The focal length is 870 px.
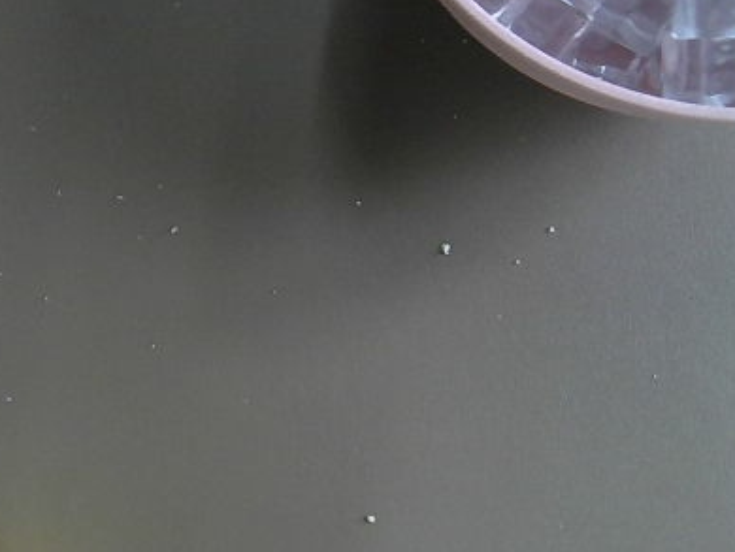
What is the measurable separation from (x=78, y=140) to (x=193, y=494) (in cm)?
13.8

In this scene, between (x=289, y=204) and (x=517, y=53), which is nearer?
(x=517, y=53)

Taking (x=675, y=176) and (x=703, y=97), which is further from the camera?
(x=675, y=176)

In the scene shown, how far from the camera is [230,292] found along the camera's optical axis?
1.038 feet

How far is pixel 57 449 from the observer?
31.6 cm

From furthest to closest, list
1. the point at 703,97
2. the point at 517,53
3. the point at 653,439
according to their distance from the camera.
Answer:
the point at 653,439 → the point at 703,97 → the point at 517,53

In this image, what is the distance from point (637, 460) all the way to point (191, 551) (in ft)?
0.533

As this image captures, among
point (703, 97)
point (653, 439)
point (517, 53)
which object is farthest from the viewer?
point (653, 439)

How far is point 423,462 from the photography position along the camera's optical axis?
31.3 centimetres

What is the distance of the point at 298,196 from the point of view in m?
0.317

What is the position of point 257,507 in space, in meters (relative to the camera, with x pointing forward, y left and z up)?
(0.314, 0.040, -0.084)

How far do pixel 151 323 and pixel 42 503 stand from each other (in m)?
0.079

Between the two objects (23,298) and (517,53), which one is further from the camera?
(23,298)

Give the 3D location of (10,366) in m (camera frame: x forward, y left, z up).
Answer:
(0.317, 0.133, -0.034)

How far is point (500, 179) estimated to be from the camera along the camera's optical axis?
315 millimetres

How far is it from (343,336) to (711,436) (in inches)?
5.19

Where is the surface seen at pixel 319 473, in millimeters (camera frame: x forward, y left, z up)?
(314, 17, -71)

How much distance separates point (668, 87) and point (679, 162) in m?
0.059

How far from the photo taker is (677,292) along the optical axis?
0.313 m

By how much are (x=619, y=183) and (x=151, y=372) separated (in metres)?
0.181

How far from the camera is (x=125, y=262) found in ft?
1.042

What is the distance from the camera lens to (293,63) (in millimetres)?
318

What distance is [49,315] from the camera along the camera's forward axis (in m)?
0.318
